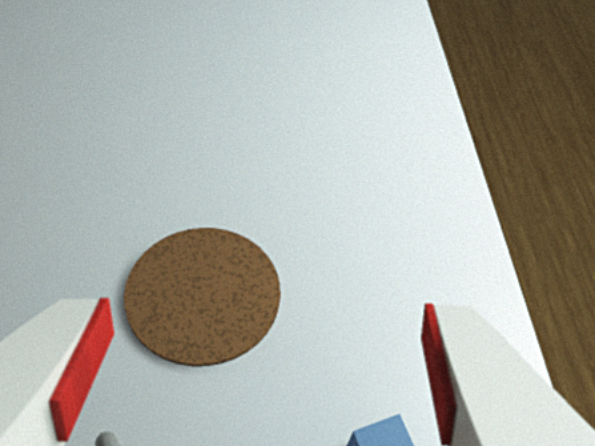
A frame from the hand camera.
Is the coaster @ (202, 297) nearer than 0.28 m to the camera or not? no
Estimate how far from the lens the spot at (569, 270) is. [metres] about 1.334 m
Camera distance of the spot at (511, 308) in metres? about 0.454 m
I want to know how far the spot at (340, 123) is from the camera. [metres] about 0.539 m
